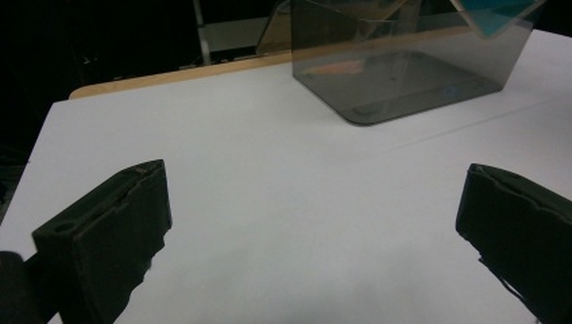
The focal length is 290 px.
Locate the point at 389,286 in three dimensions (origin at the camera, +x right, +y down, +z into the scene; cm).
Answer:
(5.8, 7.0, 16.4)

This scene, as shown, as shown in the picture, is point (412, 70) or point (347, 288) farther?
point (412, 70)

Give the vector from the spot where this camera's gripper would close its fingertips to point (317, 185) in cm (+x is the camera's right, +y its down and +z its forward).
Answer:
(1.5, 1.1, 11.6)

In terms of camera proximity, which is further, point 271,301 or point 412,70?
point 412,70

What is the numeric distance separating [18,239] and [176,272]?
0.117m

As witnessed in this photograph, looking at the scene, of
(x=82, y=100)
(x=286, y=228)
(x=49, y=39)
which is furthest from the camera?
(x=49, y=39)

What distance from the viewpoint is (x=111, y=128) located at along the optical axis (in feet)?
0.988

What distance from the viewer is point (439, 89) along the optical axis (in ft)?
0.996

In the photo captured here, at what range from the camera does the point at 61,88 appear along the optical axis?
128.4cm

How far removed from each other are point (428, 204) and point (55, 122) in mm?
375

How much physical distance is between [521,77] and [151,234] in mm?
481

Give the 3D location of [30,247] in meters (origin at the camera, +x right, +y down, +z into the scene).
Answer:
(-0.167, 0.056, 0.190)

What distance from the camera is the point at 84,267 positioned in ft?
0.183

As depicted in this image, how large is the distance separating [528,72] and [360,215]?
375 mm

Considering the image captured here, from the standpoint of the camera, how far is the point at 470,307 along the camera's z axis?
15.4 cm

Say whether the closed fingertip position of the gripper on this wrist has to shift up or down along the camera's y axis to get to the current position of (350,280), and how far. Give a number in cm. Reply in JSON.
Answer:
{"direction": "down", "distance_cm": 6.0}

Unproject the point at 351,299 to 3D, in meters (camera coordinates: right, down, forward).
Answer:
(0.036, 0.074, 0.159)

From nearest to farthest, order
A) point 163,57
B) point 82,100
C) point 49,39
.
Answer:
point 82,100 < point 49,39 < point 163,57

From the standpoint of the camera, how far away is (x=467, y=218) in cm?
8.5

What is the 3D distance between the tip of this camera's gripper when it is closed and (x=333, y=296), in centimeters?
8.3

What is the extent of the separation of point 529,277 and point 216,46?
5.897 feet

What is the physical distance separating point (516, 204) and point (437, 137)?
0.756 feet

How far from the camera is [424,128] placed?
29.0 centimetres

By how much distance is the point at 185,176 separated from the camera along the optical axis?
9.52 inches

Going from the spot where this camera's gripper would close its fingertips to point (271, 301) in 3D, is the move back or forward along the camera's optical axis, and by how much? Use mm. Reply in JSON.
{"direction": "forward", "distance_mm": 45}

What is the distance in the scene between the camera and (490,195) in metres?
0.076

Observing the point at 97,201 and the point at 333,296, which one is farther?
the point at 333,296
